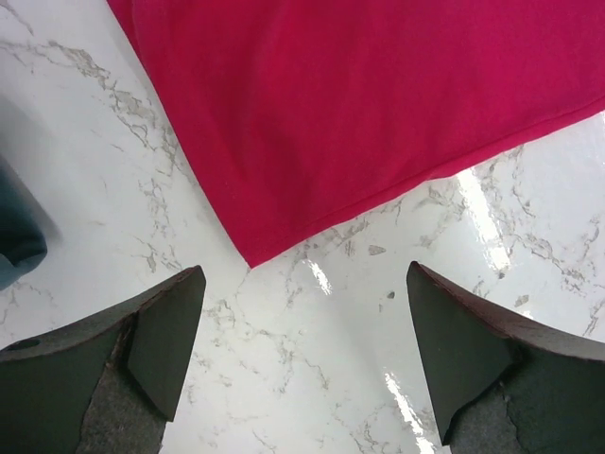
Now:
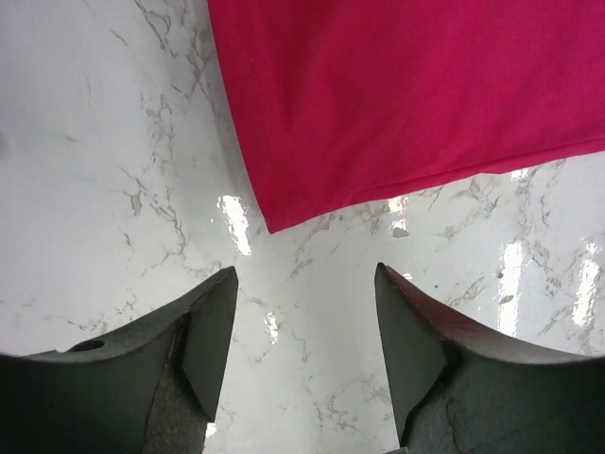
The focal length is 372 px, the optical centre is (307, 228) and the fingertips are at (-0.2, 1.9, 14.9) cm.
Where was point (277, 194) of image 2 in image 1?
[248, 233]
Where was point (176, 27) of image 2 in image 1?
[151, 130]
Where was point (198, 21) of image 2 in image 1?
[164, 122]
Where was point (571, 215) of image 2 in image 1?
[556, 200]
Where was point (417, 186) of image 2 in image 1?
[370, 205]
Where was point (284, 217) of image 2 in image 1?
[260, 252]
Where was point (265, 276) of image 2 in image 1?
[265, 308]
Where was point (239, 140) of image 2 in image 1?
[206, 194]
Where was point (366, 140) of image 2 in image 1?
[311, 175]
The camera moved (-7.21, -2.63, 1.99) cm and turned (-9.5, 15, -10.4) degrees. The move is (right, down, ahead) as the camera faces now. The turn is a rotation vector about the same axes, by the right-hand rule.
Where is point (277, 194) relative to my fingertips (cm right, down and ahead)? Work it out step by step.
Match in image 1: (248, 233)
Lens distortion: small
Corrected for the turn = (248, 233) rotated by (9.5, -15, 10.4) degrees = (146, 147)
Parallax in x = 146 − 277 = -131 px
Pixels from centre = 146 − 307 = -161 px
Depth = (focal length × move right − pixels from centre × move ahead) / parallax = (372 × (-7.21) − (-161) × 1.99) / (-131) = (-2682.12 − (-320.39)) / (-131) = -2361.73 / (-131) = 18.0 cm
Right of the camera = (x − centre x) × depth / focal length = (277 − 307) × 18.0 / 372 = -1.5 cm
Down from the camera = (y − centre y) × depth / focal length = (194 − 228) × 18.0 / 372 = -1.6 cm
Offset = (right, down, depth) − fingertips = (-1.5, -1.6, 18.0) − (-0.2, 1.9, 14.9) = (-1.3, -3.5, 3.1) cm
Between the fingers? no
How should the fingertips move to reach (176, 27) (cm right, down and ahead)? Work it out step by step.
Match in image 1: (151, 130)
Lens distortion: small
Corrected for the turn = (151, 130) rotated by (9.5, -15, 10.4) degrees = (35, -7)
Parallax in x = 35 − 176 = -141 px
Pixels from centre = 35 − 307 = -272 px
Depth = (focal length × move right − pixels from centre × move ahead) / parallax = (372 × (-7.21) − (-272) × 1.99) / (-141) = (-2682.12 − (-541.28)) / (-141) = -2140.84 / (-141) = 15.2 cm
Right of the camera = (x − centre x) × depth / focal length = (176 − 307) × 15.2 / 372 = -5.4 cm
Down from the camera = (y − centre y) × depth / focal length = (27 − 228) × 15.2 / 372 = -8.2 cm
Offset = (right, down, depth) − fingertips = (-5.4, -8.2, 15.2) − (-0.2, 1.9, 14.9) = (-5.2, -10.1, 0.3) cm
Between the fingers? no
